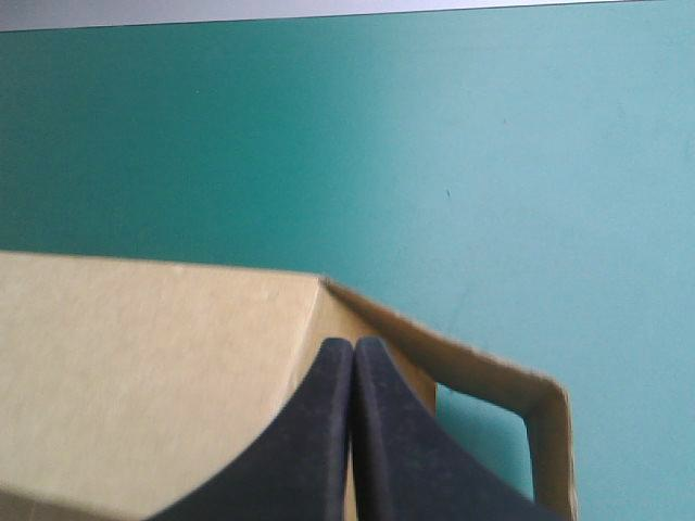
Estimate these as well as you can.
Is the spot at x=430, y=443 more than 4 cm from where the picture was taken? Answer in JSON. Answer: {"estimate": true}
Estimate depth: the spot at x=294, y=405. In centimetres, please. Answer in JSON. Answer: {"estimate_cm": 8.9}
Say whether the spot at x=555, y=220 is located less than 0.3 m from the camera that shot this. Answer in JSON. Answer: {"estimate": false}
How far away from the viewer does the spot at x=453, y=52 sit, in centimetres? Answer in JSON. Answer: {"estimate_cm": 56.5}
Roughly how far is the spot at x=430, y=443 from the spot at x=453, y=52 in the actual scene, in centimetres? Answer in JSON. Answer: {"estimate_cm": 54.5}
